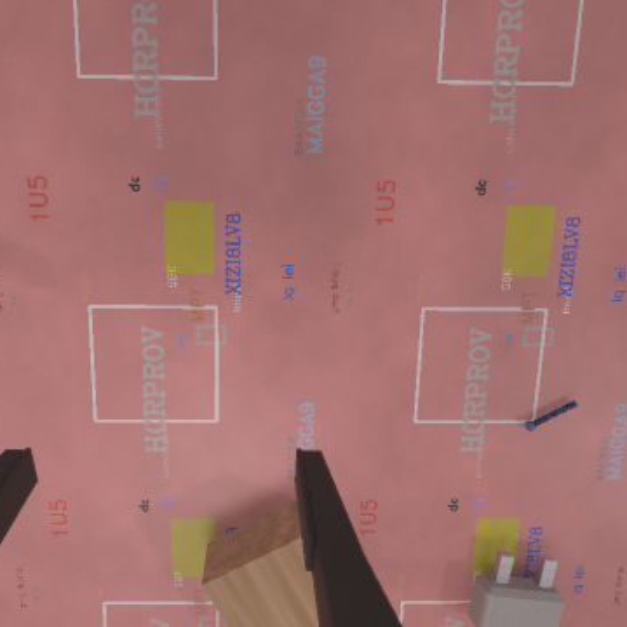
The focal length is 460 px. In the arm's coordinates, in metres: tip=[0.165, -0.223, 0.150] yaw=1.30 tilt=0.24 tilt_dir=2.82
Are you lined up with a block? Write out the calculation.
Block: at (262, 573)
Going straight down, the gripper lands at: (194, 383)
Offset right in the image ≈ 0.031 m
Offset up in the image ≈ -0.079 m
Image right, in the arm's axes = (cos(yaw), sin(yaw)) = (cos(1.30), sin(1.30)) = (0.267, 0.964)
Image up, in the arm's axes = (-sin(yaw), cos(yaw)) = (-0.964, 0.267)
Move = offset right × image right + offset up × image up = 0.031 × (0.267, 0.964) + (-0.079) × (-0.964, 0.267) = (0.084, 0.009) m
Goal = tip + move = (0.165, -0.223) + (0.084, 0.009) = (0.249, -0.214) m
Distance to move = √(0.084² + 0.009²) = 0.084 m
Lined up (within 0.02 m)? 0.084 ≥ 0.02, so no
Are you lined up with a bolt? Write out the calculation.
Bolt: at (549, 415)
Going straight down, the gripper lands at: (194, 383)
Offset right in the image ≈ 0.169 m
Offset up in the image ≈ -0.015 m
Image right, in the arm's axes = (cos(yaw), sin(yaw)) = (cos(1.30), sin(1.30)) = (0.267, 0.964)
Image up, in the arm's axes = (-sin(yaw), cos(yaw)) = (-0.964, 0.267)
Move = offset right × image right + offset up × image up = 0.169 × (0.267, 0.964) + (-0.015) × (-0.964, 0.267) = (0.060, 0.159) m
Goal = tip + move = (0.165, -0.223) + (0.060, 0.159) = (0.225, -0.064) m
Distance to move = √(0.060² + 0.159²) = 0.170 m
Lined up (within 0.02 m)? 0.170 ≥ 0.02, so no
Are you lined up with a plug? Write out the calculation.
Plug: at (516, 596)
Going straight down, the gripper lands at: (194, 383)
Offset right in the image ≈ 0.155 m
Offset up in the image ≈ -0.103 m
Image right, in the arm's axes = (cos(yaw), sin(yaw)) = (cos(1.30), sin(1.30)) = (0.267, 0.964)
Image up, in the arm's axes = (-sin(yaw), cos(yaw)) = (-0.964, 0.267)
Move = offset right × image right + offset up × image up = 0.155 × (0.267, 0.964) + (-0.103) × (-0.964, 0.267) = (0.141, 0.122) m
Goal = tip + move = (0.165, -0.223) + (0.141, 0.122) = (0.306, -0.101) m
Distance to move = √(0.141² + 0.122²) = 0.186 m
Lined up (within 0.02 m)? 0.186 ≥ 0.02, so no
